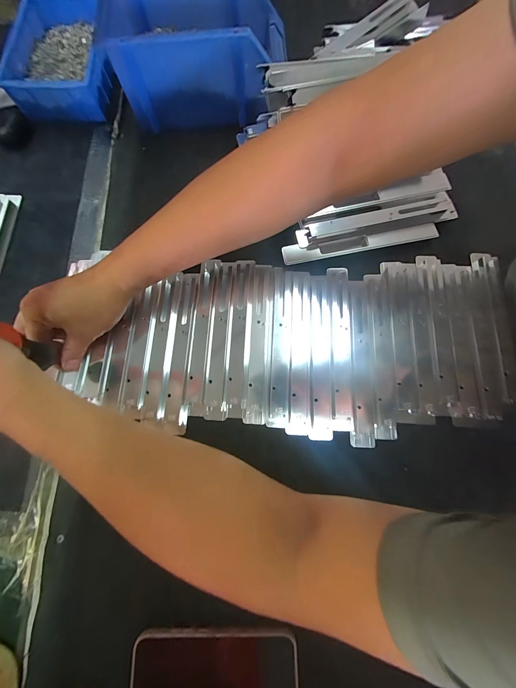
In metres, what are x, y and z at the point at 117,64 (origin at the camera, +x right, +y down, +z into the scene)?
(-0.179, -0.354, 0.336)

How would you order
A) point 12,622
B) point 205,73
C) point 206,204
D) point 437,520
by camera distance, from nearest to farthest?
point 437,520, point 206,204, point 12,622, point 205,73

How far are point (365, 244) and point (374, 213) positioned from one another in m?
0.04

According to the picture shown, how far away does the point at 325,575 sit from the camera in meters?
0.16

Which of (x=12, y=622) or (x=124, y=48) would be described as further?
(x=124, y=48)

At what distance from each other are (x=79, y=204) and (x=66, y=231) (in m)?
0.05

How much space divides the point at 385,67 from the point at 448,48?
0.135 ft

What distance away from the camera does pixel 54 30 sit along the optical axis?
1.420ft

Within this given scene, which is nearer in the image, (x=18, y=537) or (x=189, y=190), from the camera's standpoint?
(x=189, y=190)

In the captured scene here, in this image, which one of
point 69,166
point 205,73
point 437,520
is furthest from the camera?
point 69,166

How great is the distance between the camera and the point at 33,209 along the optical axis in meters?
0.39

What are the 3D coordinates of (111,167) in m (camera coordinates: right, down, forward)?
(-0.228, -0.274, 0.412)

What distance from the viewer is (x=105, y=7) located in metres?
0.37

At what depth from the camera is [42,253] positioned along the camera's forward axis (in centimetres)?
37.8

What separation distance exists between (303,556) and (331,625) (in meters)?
0.04

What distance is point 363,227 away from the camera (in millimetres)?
349

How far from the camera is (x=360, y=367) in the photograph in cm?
32.3

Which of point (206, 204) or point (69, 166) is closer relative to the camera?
point (206, 204)

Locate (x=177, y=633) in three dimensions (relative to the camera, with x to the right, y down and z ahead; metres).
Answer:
(-0.080, 0.290, 0.265)

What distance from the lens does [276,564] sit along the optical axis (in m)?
0.17

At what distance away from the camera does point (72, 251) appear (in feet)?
1.24

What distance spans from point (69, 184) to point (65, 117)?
120mm

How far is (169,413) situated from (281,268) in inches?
9.26
